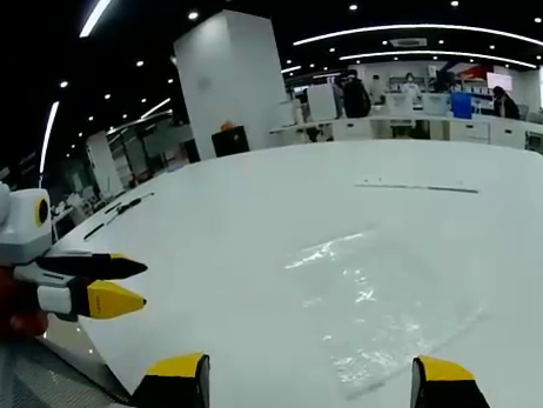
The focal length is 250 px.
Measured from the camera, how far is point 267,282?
12.91 inches

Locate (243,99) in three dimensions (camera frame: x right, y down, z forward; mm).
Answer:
(-309, -1078, 2395)

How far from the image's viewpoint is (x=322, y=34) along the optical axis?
399.2cm

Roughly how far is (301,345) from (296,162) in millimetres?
809

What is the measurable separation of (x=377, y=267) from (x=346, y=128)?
2.122m

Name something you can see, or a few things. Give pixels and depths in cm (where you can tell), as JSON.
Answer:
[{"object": "clear plastic zip bag", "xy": [384, 307]}, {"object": "white table", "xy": [226, 232], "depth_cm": 51.9}]

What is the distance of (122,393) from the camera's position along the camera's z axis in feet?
0.618

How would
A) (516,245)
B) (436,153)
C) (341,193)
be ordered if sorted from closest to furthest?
(516,245) → (341,193) → (436,153)

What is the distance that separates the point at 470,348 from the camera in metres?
0.143

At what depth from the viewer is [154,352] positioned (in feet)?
0.807

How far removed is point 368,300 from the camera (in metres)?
0.248

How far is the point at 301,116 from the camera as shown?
2.364 m

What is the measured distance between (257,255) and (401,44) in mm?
5724

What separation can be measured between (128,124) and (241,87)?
355.1 cm

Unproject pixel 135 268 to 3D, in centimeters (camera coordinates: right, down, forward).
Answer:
(-17.0, 7.2, 26.7)

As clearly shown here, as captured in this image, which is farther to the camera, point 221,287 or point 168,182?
point 168,182

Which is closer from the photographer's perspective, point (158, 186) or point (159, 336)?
point (159, 336)

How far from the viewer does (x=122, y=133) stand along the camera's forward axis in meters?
4.534
